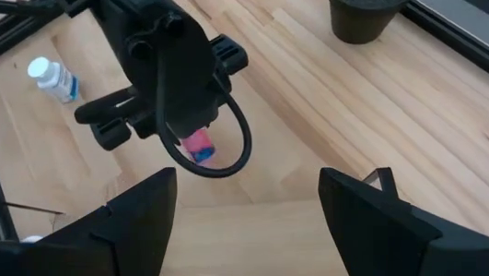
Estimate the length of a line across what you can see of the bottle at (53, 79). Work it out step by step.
Real span ~ 5.5 cm
Edges: (46, 92), (63, 64)
Span in the image = sqrt((63 - 46)**2 + (92 - 64)**2) = 33 px
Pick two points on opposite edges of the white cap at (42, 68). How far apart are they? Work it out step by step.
Real span ~ 4.2 cm
Edges: (28, 68), (53, 68)
Span in the image = 53 - 28 = 25 px
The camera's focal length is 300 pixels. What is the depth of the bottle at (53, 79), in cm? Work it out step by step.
Depth = focal length * real span / span in the image = 300 * 5.5 / 33 = 50.0 cm
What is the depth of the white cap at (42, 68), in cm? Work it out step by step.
Depth = focal length * real span / span in the image = 300 * 4.2 / 25 = 50.4 cm
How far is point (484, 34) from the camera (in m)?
1.395
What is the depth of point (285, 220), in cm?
36.5
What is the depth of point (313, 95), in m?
0.472
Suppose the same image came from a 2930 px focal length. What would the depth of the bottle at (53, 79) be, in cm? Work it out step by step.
Depth = focal length * real span / span in the image = 2930 * 5.5 / 33 = 488.3 cm
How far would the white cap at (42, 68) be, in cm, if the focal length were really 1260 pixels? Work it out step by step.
Depth = focal length * real span / span in the image = 1260 * 4.2 / 25 = 211.7 cm
